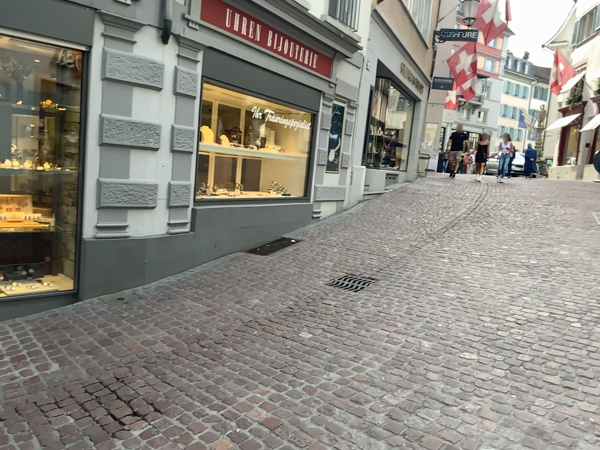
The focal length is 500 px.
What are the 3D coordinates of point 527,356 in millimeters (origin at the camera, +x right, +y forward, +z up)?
(1527, 3289, -862)

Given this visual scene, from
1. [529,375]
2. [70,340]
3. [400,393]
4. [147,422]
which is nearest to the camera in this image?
[147,422]

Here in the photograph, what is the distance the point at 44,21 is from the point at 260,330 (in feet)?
9.52

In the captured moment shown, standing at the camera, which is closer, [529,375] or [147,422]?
[147,422]

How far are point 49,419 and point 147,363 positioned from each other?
0.72m

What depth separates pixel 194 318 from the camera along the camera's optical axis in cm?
397

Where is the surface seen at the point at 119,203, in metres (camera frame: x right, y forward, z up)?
(-1.58, 4.49, 0.19)

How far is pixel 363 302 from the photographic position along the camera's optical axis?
14.5ft

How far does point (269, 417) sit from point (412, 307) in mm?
2122

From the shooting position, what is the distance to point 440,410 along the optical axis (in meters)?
2.60

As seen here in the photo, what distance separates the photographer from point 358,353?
131 inches

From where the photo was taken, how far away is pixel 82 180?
4.36 metres

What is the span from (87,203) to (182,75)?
157 centimetres

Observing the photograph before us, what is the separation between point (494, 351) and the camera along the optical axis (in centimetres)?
336

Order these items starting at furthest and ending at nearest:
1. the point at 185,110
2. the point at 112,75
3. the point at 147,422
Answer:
the point at 185,110, the point at 112,75, the point at 147,422

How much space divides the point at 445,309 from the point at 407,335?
2.55 ft

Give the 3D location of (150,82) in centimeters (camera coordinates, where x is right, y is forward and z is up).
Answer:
(-131, 451, 129)

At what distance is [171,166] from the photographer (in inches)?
193

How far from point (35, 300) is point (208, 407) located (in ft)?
7.54

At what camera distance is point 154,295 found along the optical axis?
448cm

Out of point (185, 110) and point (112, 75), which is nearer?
point (112, 75)

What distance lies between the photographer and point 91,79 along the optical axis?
165 inches

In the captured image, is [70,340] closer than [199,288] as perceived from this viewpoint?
Yes
